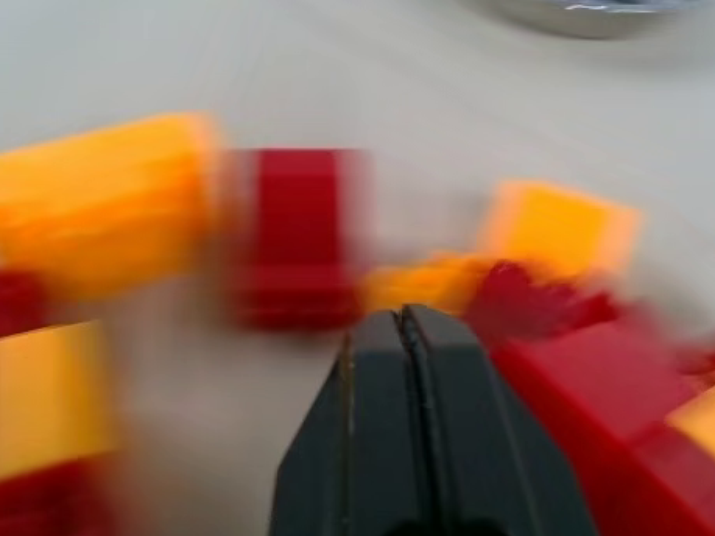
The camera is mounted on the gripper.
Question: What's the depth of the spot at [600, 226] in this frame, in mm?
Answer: 176 millimeters

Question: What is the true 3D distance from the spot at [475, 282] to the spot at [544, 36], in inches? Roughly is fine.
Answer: 8 inches

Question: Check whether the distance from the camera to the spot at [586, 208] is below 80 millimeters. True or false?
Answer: False

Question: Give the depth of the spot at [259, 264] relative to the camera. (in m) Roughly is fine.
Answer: 0.17 meters

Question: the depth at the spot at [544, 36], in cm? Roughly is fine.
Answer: 30 centimeters

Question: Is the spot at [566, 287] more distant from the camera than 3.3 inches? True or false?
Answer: True

